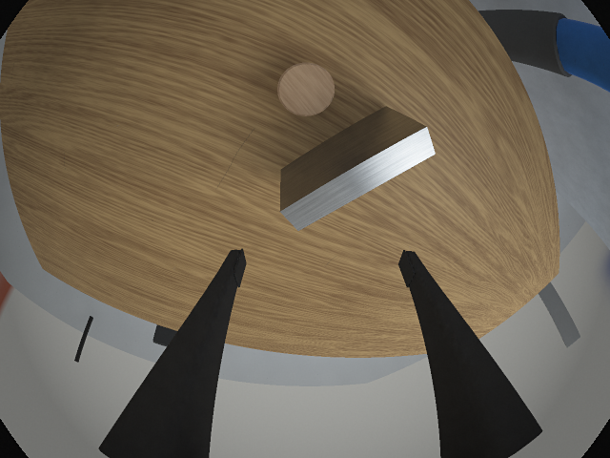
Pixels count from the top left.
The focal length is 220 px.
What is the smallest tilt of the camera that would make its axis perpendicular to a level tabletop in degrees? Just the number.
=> 41
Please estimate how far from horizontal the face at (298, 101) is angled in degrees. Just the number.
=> 0
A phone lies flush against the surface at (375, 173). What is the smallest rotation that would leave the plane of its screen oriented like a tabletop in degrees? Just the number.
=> 0
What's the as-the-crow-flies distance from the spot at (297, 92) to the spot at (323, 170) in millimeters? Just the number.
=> 57
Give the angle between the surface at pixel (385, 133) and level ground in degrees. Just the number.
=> 90
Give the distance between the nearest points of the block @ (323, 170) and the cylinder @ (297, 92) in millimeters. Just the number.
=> 29
